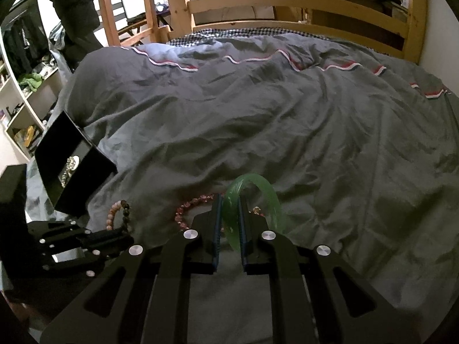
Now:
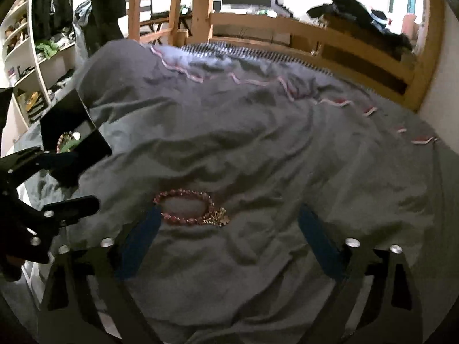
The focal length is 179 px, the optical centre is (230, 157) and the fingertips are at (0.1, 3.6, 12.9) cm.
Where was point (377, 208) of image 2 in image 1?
[417, 174]
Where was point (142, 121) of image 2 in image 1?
[142, 126]
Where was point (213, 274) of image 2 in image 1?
[261, 285]
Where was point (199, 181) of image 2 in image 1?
[222, 181]
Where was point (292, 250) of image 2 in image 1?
[340, 238]
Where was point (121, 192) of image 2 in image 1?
[136, 213]
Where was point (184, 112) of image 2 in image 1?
[187, 107]
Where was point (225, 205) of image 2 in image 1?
[258, 203]
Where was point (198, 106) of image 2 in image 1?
[200, 97]
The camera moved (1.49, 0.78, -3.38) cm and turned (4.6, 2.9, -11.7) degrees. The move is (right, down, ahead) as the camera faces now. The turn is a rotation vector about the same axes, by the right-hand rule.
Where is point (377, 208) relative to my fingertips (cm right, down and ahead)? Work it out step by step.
Match in image 1: (417, 174)
Lens distortion: too large to triangulate
Estimated depth ≈ 14.5 cm
Right of the camera ≈ 16.6 cm
Down from the camera ≈ 5.8 cm
Offset = (right, down, depth) - fingertips = (16.6, 5.8, 14.5) - (0.1, 3.6, 12.9) = (16.5, 2.2, 1.6) cm
Is that point where the fingertips would close? no
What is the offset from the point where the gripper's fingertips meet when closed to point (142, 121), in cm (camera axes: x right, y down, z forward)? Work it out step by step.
Match in image 1: (142, 126)
Lens distortion: too large to triangulate
Estimated depth ≈ 28.5 cm
Right of the camera ≈ -15.7 cm
Down from the camera ≈ -6.5 cm
Offset = (right, down, depth) - fingertips = (-15.7, -6.5, 28.5) - (0.1, 3.6, 12.9) = (-15.8, -10.1, 15.6) cm
Is that point where the fingertips would close? no
